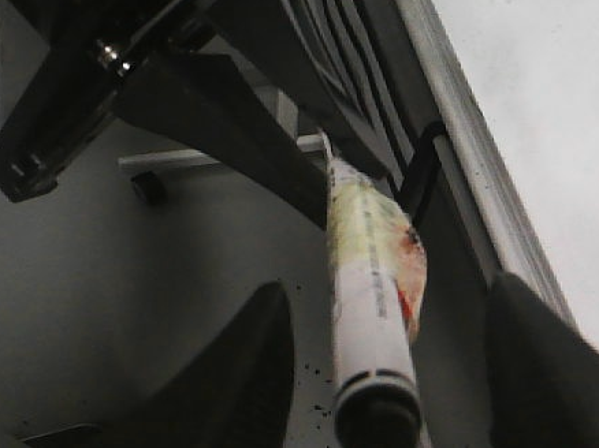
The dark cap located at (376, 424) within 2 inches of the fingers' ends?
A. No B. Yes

B.

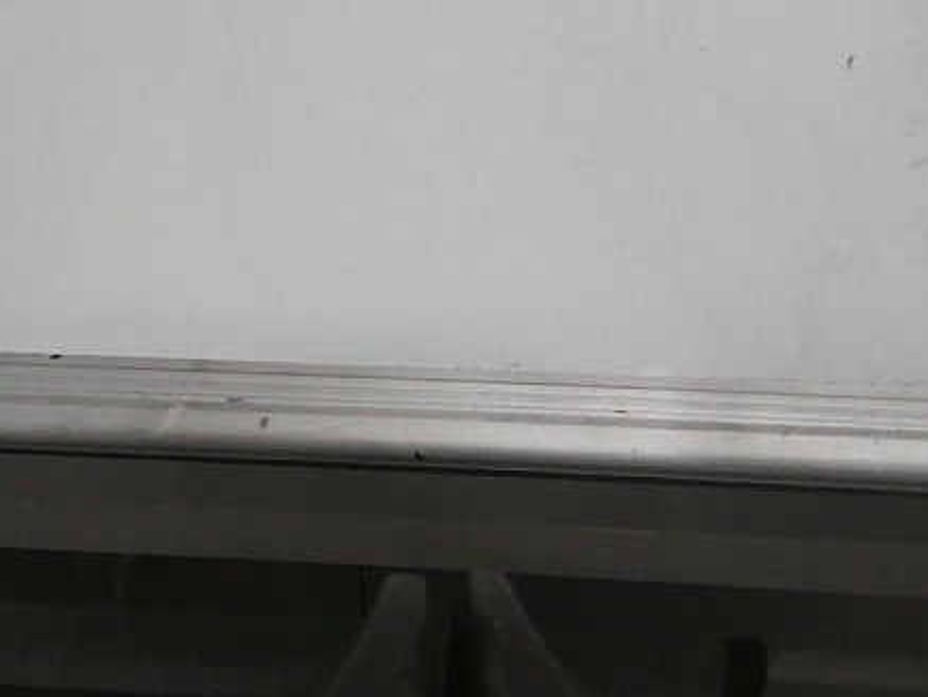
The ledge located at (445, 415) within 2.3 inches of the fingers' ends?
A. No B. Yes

A.

